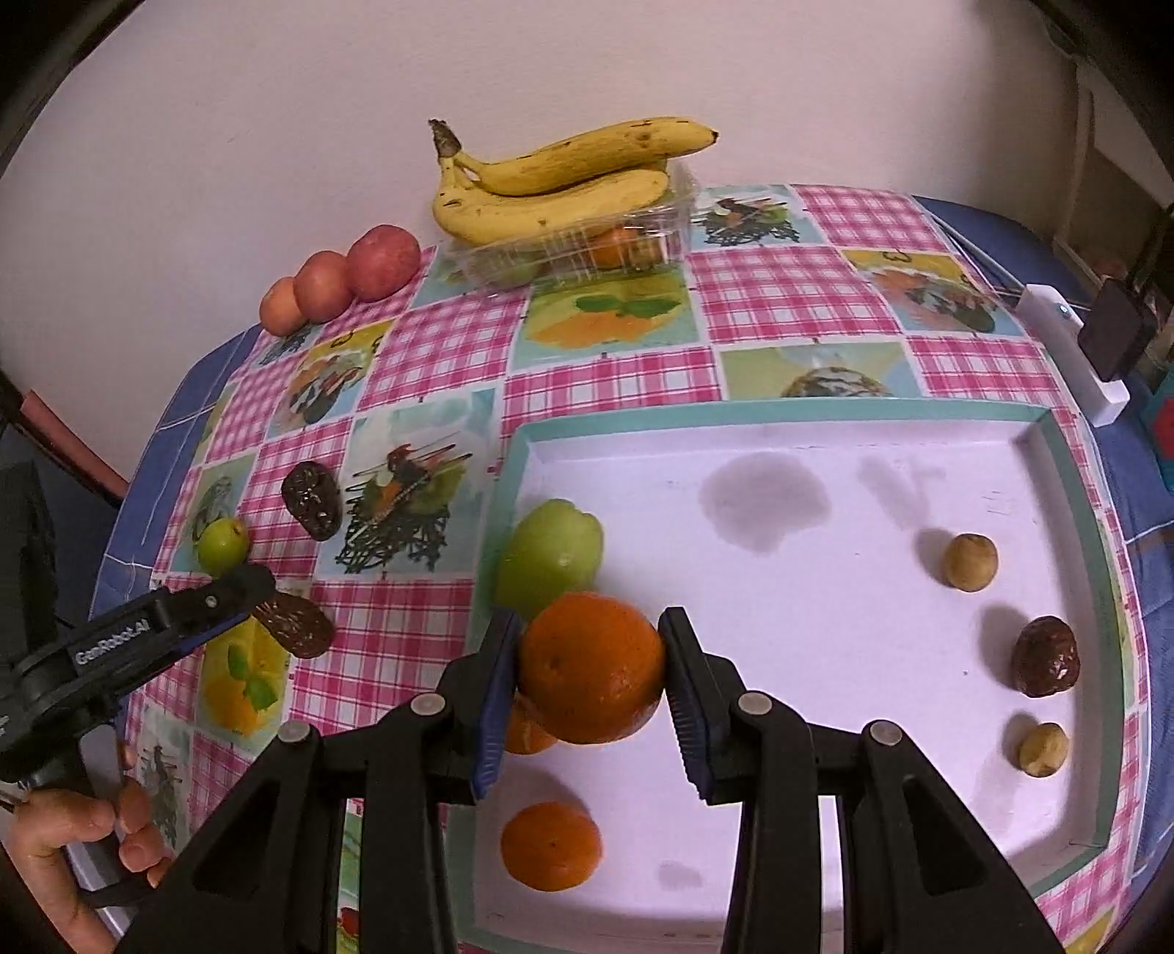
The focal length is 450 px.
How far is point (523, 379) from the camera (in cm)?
25.6
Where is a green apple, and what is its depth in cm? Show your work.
Location: (549, 557)
Edge pixels: (506, 538), (593, 586)
Size in pixels = sqrt((593 - 506)**2 + (586 - 538)**2) = 99 px
Actual size ~ 3.8 cm
Distance = focal length * actual size / size in pixels = 450 * 3.8 / 99 = 17.3 cm
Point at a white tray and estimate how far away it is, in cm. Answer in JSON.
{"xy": [807, 439], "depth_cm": 19.1}
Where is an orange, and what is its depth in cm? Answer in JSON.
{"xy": [591, 665], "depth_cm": 9.3}
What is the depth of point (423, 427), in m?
0.265
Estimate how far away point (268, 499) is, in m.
0.284
